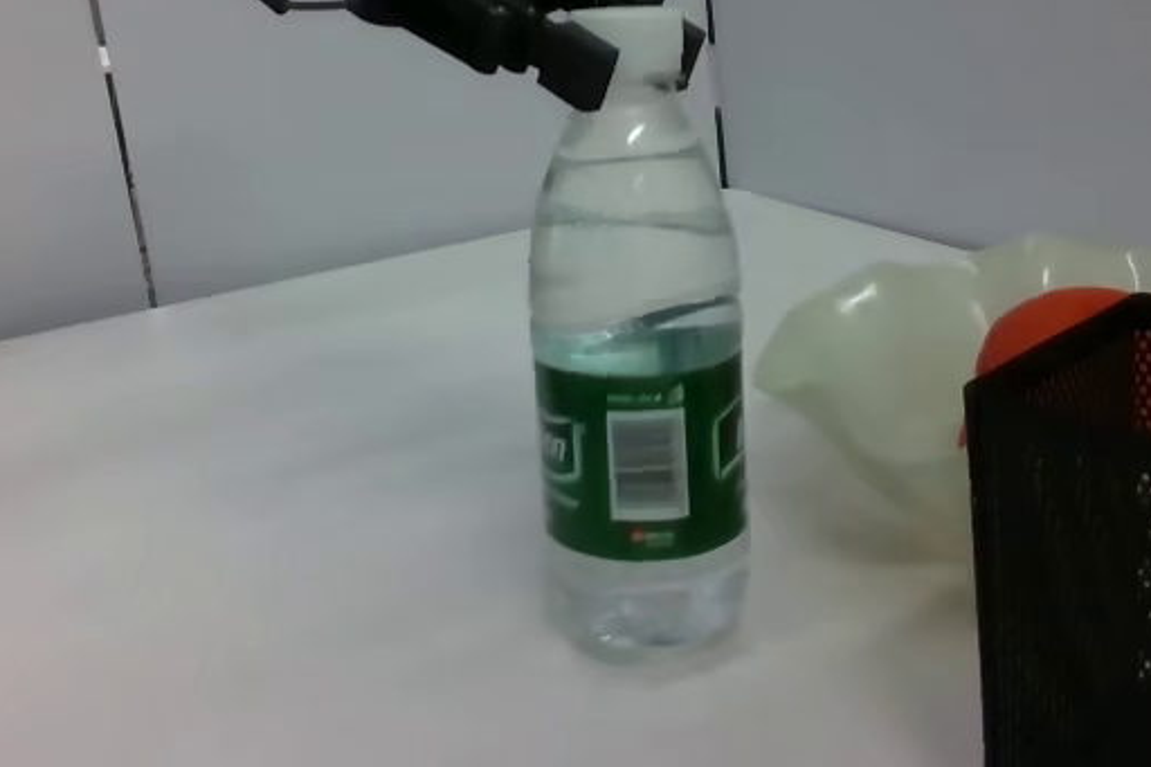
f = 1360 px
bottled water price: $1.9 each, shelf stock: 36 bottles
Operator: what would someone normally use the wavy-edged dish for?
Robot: it's normally used for holding or serving food like fruit or snacks.
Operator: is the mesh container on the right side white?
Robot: no, it's black
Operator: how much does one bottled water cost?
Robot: one bottled water costs $1.9.
Operator: Before I do anything, I need to know how wide the bottle at pixel (637, 432) is. In cm, please. Just the number.
Robot: 5.8
Operator: How long is the bottle at pixel (637, 432) (cm)? Just the number.
Robot: 18.5
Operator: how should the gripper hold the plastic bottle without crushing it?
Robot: grip it gently by the cap and keep it upright
